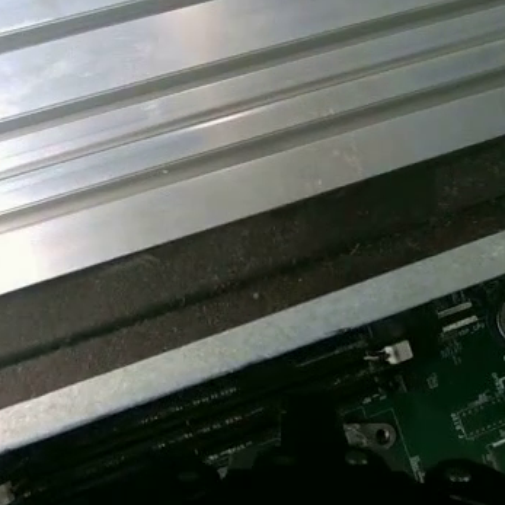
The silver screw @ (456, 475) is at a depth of 10 cm.
